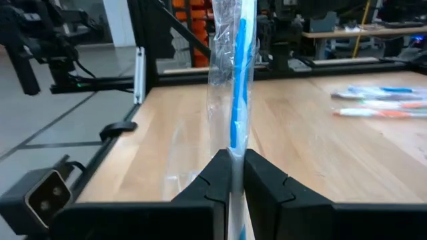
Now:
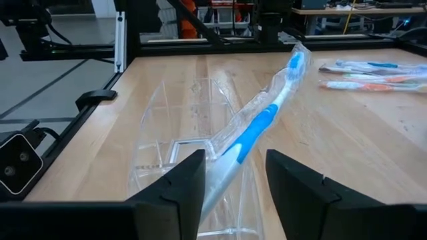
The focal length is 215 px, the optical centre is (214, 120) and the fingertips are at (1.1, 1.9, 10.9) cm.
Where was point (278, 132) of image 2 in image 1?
[293, 163]
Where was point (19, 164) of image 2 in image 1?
[52, 198]
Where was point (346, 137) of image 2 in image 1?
[364, 167]
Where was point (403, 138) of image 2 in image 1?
[423, 167]
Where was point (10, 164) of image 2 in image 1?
[45, 198]
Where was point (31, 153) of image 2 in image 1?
[63, 187]
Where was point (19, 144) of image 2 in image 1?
[53, 179]
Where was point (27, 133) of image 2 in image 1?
[60, 168]
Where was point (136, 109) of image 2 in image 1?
[155, 140]
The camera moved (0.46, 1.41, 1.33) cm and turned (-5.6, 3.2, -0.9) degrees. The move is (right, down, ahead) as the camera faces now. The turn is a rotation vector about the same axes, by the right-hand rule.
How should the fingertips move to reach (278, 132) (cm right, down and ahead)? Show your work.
In image 1: (293, 163)
Lens distortion: small
With the camera's turn undone = (293, 163) rotated by (5.6, -3.2, 0.9) degrees = (278, 142)
Parallax in y = 142 - 132 = 10 px
Pixels from centre = 142 - 120 = 22 px
Depth = (focal length * move down - pixels from centre * move ahead) / parallax = (215 * 1.41 - 22 * 1.33) / 10 = (303.15 - 29.26) / 10 = 273.89 / 10 = 27.4 cm
Right of the camera = (x - centre x) * depth / focal length = (278 - 214) * 27.4 / 215 = 8.2 cm
Down from the camera = (y - centre y) * depth / focal length = (132 - 120) * 27.4 / 215 = 1.5 cm
From the fingertips = (right, down, depth) - fingertips = (8.2, 1.5, 27.4) - (1.1, 1.9, 10.9) = (7.1, -0.4, 16.5) cm
Would closing now pinch that exact spot? no
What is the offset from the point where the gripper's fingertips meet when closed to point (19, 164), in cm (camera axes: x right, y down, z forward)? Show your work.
In image 1: (52, 198)
Lens distortion: small
With the camera's turn undone = (52, 198) rotated by (5.6, -3.2, 0.9) degrees = (37, 175)
Parallax in x = 37 - 19 = 18 px
Pixels from centre = 37 - 214 = -177 px
Depth = (focal length * move right - pixels from centre * move ahead) / parallax = (215 * 0.46 - (-177) * 1.33) / 18 = (98.9 - (-235.41)) / 18 = 334.31 / 18 = 18.6 cm
Right of the camera ≈ -17.1 cm
Down from the camera ≈ 3.8 cm
From the fingertips = (right, down, depth) - fingertips = (-17.1, 3.8, 18.6) - (1.1, 1.9, 10.9) = (-18.2, 1.9, 7.7) cm
Would closing now pinch that exact spot? no
